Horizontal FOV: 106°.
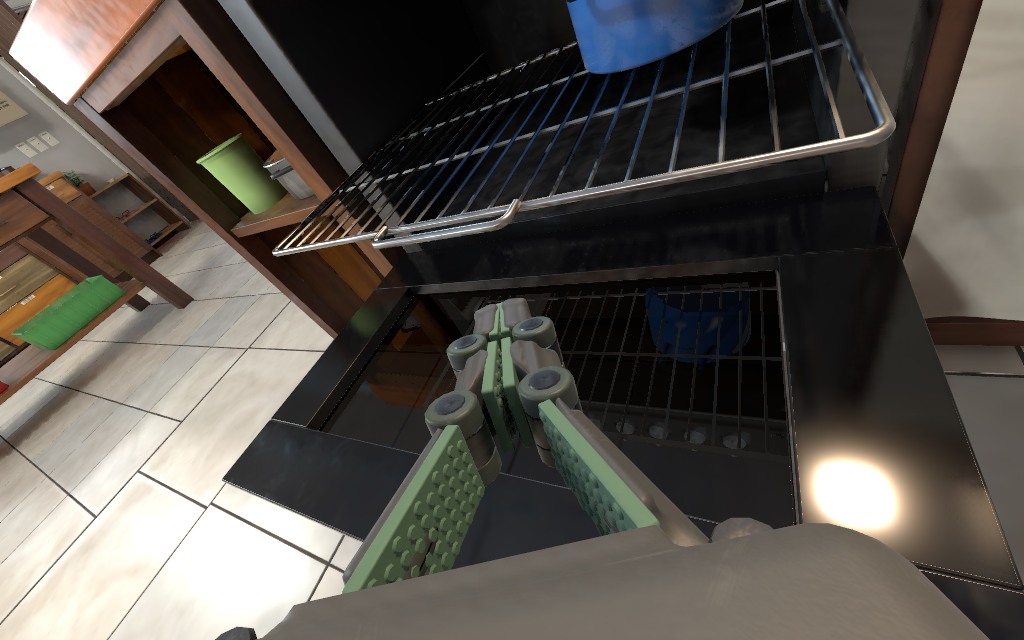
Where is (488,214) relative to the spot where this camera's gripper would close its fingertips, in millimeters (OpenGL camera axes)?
(-19, 102, -171)

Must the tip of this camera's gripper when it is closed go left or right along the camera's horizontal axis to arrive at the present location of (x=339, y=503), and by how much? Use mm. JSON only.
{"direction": "left", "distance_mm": 180}

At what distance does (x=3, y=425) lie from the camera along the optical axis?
2202 millimetres

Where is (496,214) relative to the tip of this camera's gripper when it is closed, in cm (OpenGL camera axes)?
(-1.1, 10.1, -16.8)

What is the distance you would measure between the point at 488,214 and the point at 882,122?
0.844 feet

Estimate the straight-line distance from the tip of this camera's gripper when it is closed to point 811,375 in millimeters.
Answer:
281

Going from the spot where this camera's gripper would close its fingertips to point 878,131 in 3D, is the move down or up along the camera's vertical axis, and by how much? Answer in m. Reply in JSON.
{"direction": "up", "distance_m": 0.110}

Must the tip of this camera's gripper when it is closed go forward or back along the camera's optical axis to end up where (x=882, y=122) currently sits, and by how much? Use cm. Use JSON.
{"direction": "forward", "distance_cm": 4.3}

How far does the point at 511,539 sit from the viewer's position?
31.5cm

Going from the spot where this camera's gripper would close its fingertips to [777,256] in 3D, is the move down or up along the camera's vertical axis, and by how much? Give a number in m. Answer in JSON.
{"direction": "up", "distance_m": 0.076}

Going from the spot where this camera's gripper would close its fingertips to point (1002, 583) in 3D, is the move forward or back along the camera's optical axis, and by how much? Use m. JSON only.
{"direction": "forward", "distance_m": 0.031}

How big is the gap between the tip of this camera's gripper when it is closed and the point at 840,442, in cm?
26.4

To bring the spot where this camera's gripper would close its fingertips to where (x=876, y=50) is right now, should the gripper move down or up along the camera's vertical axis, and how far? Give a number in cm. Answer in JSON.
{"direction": "up", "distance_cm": 25.3}

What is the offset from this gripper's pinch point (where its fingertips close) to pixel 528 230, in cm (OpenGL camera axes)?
(3.0, 16.0, -48.7)

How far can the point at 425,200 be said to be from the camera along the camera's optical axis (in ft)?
2.622

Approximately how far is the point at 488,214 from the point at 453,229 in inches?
1.33

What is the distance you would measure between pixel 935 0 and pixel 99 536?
194.3 cm

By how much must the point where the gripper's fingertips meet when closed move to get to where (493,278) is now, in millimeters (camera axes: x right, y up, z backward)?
(-26, 73, -429)

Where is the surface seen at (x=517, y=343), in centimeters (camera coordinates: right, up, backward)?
(0.2, -0.8, -13.7)

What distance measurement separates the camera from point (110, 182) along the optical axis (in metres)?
3.733
